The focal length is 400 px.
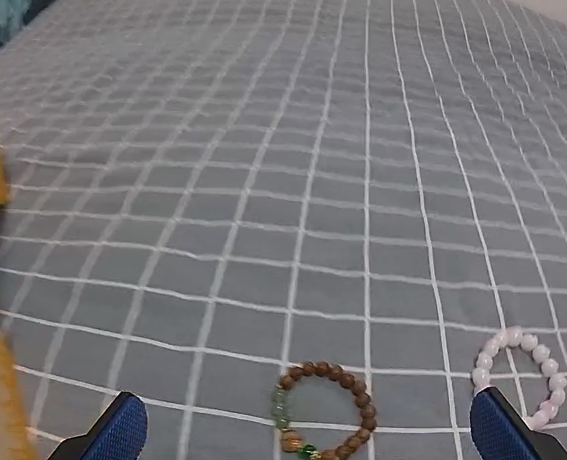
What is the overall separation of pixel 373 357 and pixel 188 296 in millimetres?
123

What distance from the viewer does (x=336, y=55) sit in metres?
0.583

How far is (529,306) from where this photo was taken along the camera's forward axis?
255 millimetres

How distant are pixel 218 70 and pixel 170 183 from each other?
0.269 metres

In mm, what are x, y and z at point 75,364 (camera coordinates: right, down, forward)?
(-130, 78, 215)

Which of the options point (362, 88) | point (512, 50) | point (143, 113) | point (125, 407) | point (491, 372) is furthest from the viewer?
point (512, 50)

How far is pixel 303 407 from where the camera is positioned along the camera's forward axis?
203 millimetres

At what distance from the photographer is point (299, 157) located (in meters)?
0.378

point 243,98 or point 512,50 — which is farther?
point 512,50

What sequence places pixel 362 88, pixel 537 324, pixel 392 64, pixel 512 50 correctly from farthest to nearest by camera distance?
1. pixel 512 50
2. pixel 392 64
3. pixel 362 88
4. pixel 537 324

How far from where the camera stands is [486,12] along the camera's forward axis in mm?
741

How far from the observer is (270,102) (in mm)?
465

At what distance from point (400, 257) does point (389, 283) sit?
2.7 centimetres

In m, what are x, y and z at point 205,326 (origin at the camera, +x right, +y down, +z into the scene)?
(-0.048, 0.058, 0.238)

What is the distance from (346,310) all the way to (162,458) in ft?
0.471

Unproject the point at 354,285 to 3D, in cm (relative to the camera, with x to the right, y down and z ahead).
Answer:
(4.8, 3.7, 26.7)

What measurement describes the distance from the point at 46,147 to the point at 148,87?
16.3 centimetres

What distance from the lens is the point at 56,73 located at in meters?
0.575

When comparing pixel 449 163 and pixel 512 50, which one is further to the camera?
pixel 512 50

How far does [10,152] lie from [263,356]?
1.329ft

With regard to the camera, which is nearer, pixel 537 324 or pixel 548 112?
pixel 537 324

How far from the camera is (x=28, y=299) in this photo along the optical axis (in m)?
0.249

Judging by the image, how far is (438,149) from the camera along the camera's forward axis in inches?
15.93
